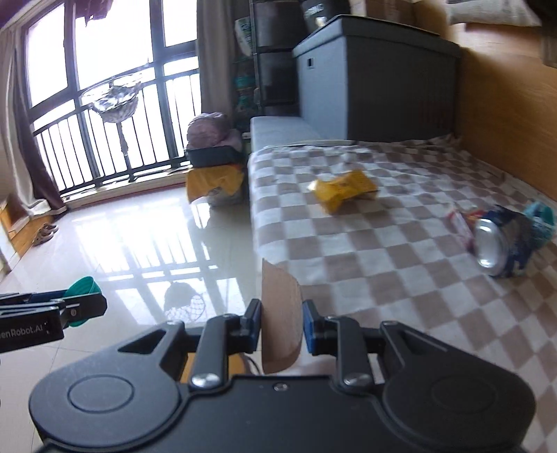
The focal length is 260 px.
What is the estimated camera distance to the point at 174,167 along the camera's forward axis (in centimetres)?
201.8

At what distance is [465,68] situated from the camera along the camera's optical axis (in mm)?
469

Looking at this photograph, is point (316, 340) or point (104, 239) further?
point (104, 239)

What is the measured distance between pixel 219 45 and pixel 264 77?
66.3cm

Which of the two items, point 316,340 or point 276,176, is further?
point 276,176

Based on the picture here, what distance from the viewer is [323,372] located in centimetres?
16.7

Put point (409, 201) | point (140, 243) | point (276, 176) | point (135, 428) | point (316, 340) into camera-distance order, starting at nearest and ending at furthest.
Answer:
point (135, 428) → point (316, 340) → point (409, 201) → point (276, 176) → point (140, 243)

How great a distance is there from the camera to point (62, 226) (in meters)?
1.66

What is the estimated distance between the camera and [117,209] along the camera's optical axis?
1762 millimetres

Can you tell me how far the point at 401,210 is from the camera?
0.36m

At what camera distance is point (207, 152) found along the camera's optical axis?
4.478 ft

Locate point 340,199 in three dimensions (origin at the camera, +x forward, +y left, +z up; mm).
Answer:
(347, -76, 58)

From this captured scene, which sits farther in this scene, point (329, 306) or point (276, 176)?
point (276, 176)

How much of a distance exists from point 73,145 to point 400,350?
8.912ft

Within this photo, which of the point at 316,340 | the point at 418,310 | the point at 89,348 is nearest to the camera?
the point at 316,340

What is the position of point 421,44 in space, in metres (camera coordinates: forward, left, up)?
(0.444, -0.347, 0.503)

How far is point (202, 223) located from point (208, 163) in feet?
1.14

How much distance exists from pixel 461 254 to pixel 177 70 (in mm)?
2116

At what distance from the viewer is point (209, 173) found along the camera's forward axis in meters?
1.41

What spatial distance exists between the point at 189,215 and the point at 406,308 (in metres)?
1.55

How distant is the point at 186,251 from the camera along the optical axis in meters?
1.25

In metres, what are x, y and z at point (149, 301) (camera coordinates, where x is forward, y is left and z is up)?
(0.973, 0.575, -0.252)

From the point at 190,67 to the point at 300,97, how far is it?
1.12 meters
